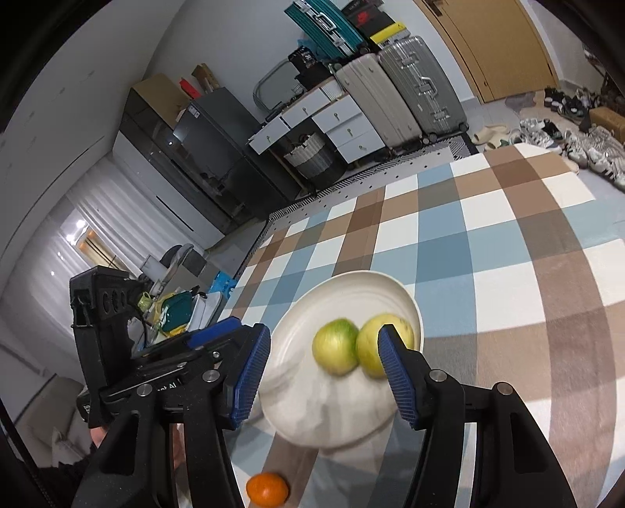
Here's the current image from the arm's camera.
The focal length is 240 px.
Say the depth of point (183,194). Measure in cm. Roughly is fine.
263 cm
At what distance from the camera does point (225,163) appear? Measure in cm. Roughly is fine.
201 cm
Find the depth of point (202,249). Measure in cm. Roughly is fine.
346 cm
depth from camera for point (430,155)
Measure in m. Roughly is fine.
1.29 m
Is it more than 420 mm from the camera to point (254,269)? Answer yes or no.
Yes
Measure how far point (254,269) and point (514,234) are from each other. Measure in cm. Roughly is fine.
52 cm
